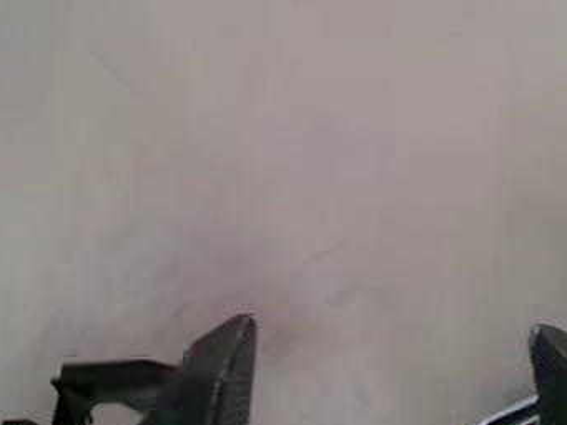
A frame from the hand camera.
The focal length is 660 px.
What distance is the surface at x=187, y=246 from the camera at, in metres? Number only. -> 0.305
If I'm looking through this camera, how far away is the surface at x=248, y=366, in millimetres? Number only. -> 91
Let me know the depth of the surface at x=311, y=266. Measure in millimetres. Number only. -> 275
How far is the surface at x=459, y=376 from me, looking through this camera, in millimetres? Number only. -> 237
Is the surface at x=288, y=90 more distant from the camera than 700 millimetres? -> nope
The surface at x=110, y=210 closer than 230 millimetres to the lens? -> nope
